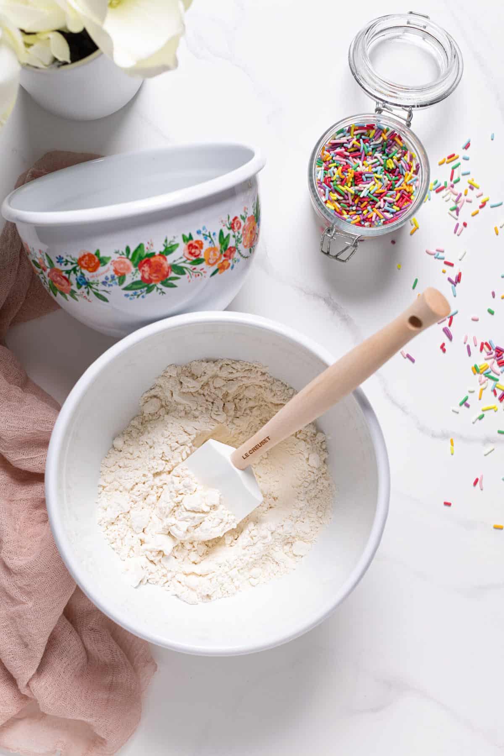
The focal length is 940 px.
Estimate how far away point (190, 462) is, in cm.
66.3
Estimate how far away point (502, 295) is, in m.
0.736
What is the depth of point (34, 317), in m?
0.711
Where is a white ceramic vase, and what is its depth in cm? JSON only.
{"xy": [82, 87], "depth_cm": 62.2}
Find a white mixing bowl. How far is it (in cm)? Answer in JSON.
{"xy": [251, 605], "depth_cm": 65.6}
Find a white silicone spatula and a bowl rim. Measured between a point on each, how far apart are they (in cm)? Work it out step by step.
White silicone spatula: pixel (308, 407), depth ≈ 57.7 cm
Bowl rim: pixel (60, 453), depth ≈ 61.1 cm
Gap in the image plane ≈ 16.3 cm
Depth gap = 61.1 - 57.7 = 3.4 cm
Straight-line distance = sqrt(gap in the image plane^2 + depth gap^2) = sqrt(16.3^2 + 3.4^2) = 16.7 cm
